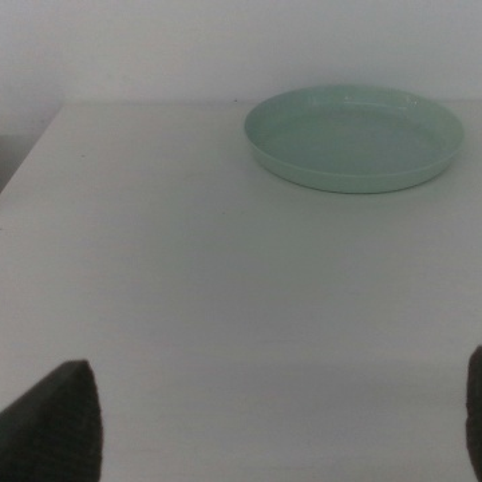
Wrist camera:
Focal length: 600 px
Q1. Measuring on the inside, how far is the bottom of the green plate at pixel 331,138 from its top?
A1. 18 millimeters

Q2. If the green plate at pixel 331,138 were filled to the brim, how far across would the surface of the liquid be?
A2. 176 millimeters

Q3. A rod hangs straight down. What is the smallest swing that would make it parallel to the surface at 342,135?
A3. 89 deg

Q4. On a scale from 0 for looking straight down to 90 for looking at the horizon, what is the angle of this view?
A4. 57 deg

